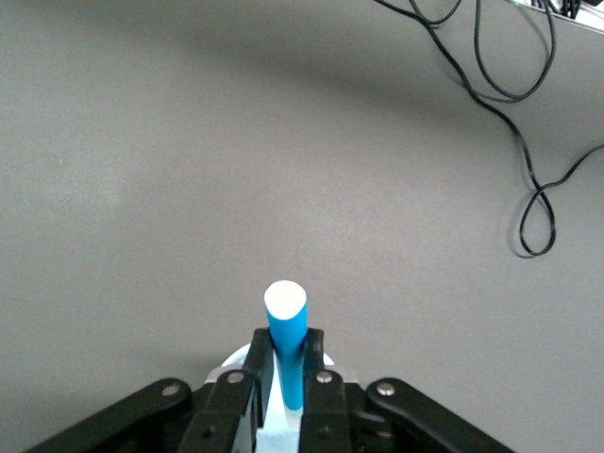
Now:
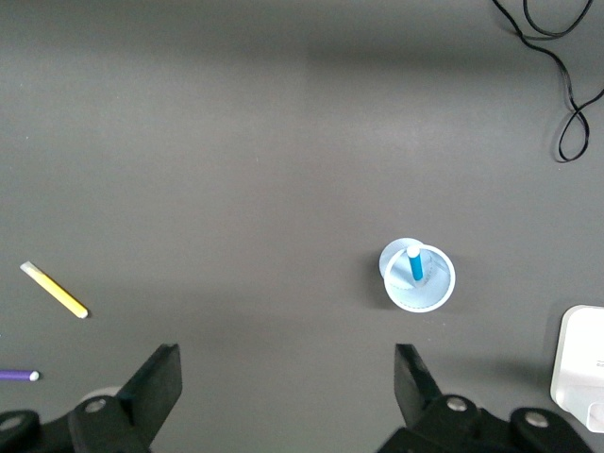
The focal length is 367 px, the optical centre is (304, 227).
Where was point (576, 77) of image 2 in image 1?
[536, 153]
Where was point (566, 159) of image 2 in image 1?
[529, 254]
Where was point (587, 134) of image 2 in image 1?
[553, 224]
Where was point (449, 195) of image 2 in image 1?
[363, 278]
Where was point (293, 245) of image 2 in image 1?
[79, 319]
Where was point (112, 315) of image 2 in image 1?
out of view
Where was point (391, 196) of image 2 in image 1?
[270, 263]
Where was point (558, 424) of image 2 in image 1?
on the gripper
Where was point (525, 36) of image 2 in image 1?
[474, 90]
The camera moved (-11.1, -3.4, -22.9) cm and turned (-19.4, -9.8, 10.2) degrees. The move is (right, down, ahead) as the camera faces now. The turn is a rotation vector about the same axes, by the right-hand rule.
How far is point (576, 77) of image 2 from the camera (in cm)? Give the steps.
In image 1: (536, 153)
Lens distortion: small
Without the rotation = (536, 153) rotated by (19.4, 9.8, -10.2) degrees = (655, -81)
Shift in y = -81 − 77 = -158 px
Pixels from centre = -81 − 227 = -308 px
Depth = (focal length × move down − pixels from centre × move ahead) ÷ shift = (367 × (-3.4) − (-308) × (-22.9)) ÷ (-158) = (-1247.8 − 7053.2) ÷ (-158) = -8301 ÷ (-158) = 52.5 cm
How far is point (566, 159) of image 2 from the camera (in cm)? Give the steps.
In image 1: (529, 254)
Lens distortion: small
Without the rotation = (529, 254) rotated by (19.4, 9.8, -10.2) degrees = (633, 66)
Shift in y = 66 − 159 = -93 px
Pixels from centre = 66 − 227 = -161 px
Depth = (focal length × move down − pixels from centre × move ahead) ÷ shift = (367 × (-3.4) − (-161) × (-22.9)) ÷ (-93) = (-1247.8 − 3686.9) ÷ (-93) = -4934.7 ÷ (-93) = 53.1 cm
